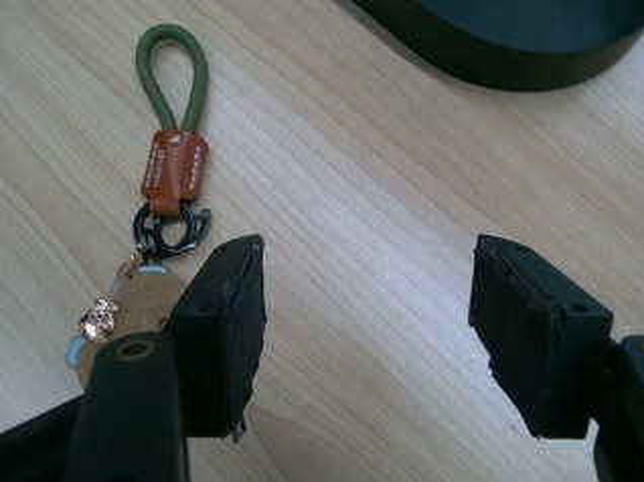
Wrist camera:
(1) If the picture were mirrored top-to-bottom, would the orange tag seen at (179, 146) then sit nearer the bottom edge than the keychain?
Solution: Yes.
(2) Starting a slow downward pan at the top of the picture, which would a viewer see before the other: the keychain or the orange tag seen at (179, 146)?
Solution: The orange tag.
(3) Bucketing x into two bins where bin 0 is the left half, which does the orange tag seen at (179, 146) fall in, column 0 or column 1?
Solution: Column 0.
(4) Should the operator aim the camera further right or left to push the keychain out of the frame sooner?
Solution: Right.
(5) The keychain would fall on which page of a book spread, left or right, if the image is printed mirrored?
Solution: Right.
